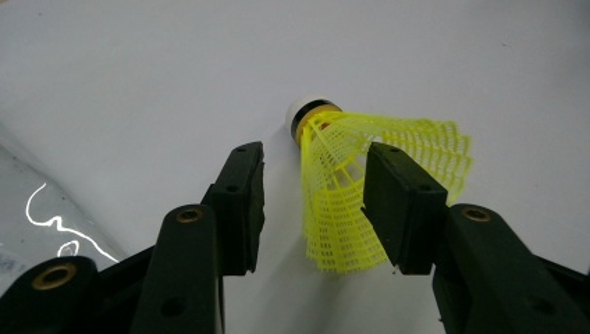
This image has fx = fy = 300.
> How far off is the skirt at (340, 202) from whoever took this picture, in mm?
128
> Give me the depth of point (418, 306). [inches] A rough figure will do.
4
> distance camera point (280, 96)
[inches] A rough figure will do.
7
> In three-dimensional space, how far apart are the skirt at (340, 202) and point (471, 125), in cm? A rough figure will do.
9
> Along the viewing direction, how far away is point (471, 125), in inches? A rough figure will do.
6
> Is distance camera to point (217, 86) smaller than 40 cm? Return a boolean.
true
